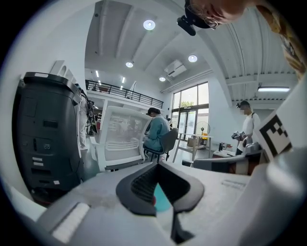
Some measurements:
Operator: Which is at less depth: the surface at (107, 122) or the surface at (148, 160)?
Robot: The surface at (107, 122).
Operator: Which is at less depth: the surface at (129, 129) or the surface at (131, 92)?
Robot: The surface at (129, 129).
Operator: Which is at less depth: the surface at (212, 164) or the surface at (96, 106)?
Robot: The surface at (212, 164).
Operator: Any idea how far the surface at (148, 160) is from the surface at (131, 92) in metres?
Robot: About 5.14 m.
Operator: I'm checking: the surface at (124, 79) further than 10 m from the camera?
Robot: No.
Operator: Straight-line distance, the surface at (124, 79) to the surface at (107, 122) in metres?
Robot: About 5.71 m.
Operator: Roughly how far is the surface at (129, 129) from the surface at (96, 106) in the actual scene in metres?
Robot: About 5.96 m.
